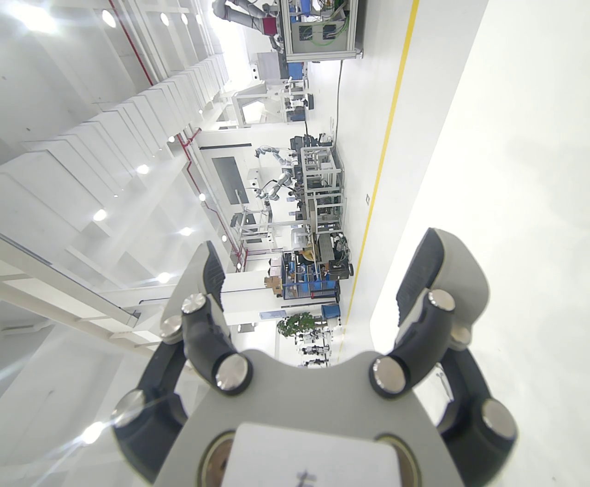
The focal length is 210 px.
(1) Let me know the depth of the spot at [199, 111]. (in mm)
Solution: Approx. 5626 mm.
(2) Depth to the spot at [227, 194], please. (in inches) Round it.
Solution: Approx. 290 in.
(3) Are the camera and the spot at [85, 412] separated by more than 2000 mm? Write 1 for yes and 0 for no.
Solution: 1
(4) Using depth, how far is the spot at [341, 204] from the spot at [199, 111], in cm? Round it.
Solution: Approx. 476 cm.
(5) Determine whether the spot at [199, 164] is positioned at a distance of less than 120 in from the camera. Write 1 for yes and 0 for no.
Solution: 0
